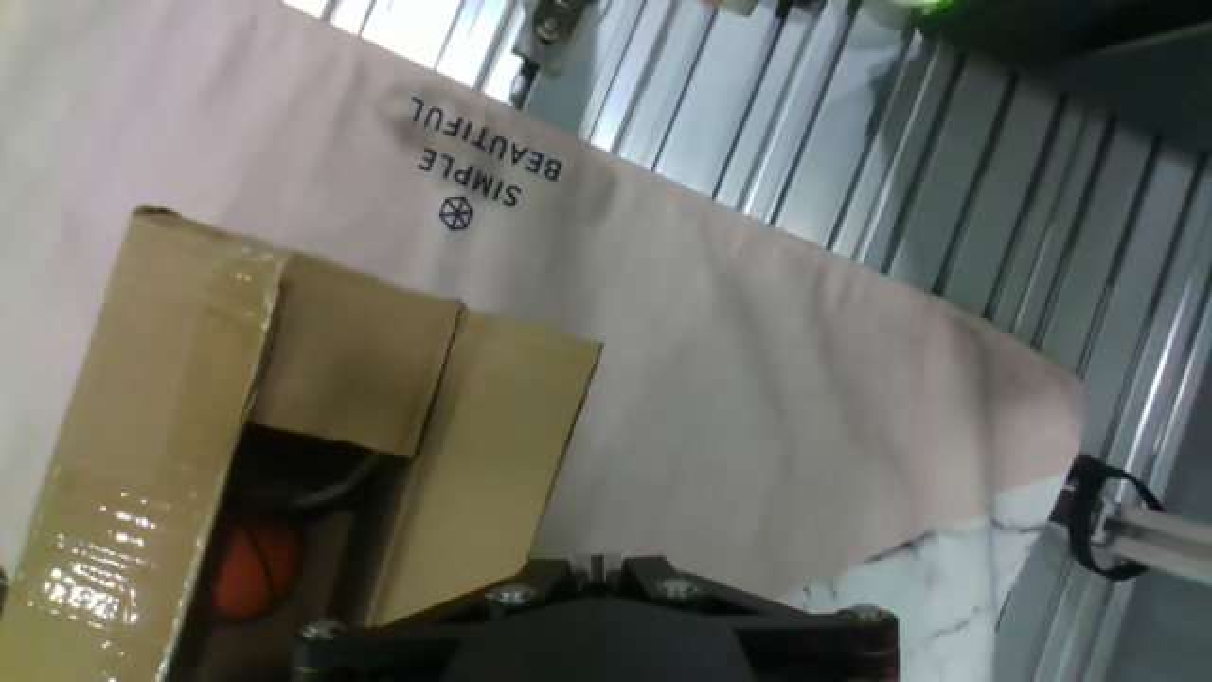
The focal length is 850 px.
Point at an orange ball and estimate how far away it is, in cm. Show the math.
Pixel: (258, 540)
Endpoints: (257, 516), (257, 616)
Apparent size = 616 - 516 = 100 px
True size ~ 4.3 cm
Depth = focal length * true size / apparent size = 850 * 4.3 / 100 = 36.5 cm
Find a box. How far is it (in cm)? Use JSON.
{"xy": [258, 347], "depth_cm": 26.0}
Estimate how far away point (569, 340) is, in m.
0.290
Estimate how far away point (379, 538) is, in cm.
32.1
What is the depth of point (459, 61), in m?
0.446
